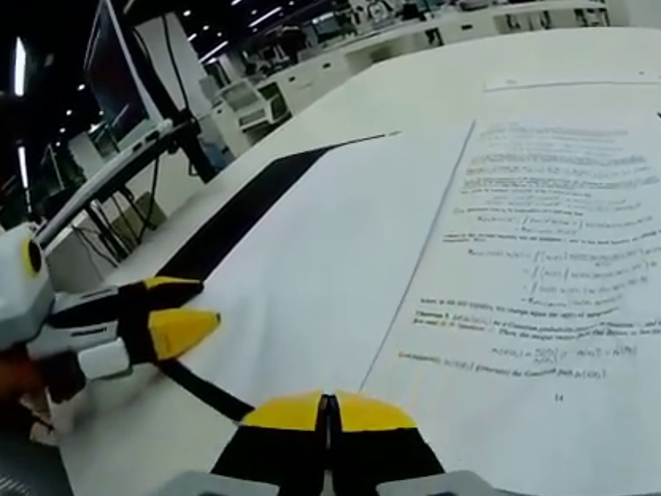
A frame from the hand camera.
depth reading for the point at <59, 301> ... 19 centimetres.
point-to-point distance the point at <251, 172>–the point at <396, 167> ... 28 centimetres.
distance camera to the point at <283, 100> ... 304 centimetres.
the point at <563, 31> distance from viewpoint ... 57 centimetres.
the point at <170, 379> range from camera ... 19 centimetres.
